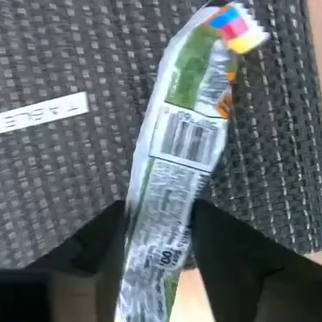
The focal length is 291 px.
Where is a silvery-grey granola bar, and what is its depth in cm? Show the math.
Pixel: (179, 170)
Endpoints: (136, 146), (211, 172)
Span in pixels = √((211 − 136)² + (172 − 146)²) = 79 px
Real span ≈ 2.6 cm
Depth = focal length × real span / span in pixels = 291 × 2.6 / 79 = 9.6 cm
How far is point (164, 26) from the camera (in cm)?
12.1
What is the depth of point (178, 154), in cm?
9.4
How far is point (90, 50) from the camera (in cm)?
12.7
